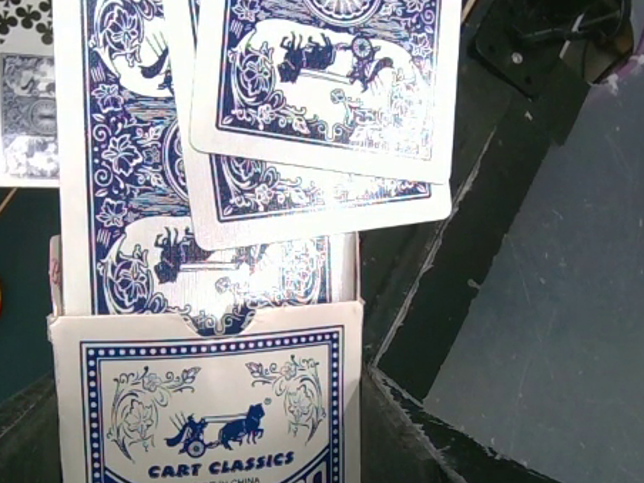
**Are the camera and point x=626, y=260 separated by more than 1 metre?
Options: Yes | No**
No

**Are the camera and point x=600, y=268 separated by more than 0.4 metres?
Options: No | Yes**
Yes

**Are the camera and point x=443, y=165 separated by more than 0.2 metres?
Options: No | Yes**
No

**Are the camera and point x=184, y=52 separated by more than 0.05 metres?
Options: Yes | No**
Yes

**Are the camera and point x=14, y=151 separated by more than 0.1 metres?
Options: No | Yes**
Yes

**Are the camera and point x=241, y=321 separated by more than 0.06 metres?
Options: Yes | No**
Yes

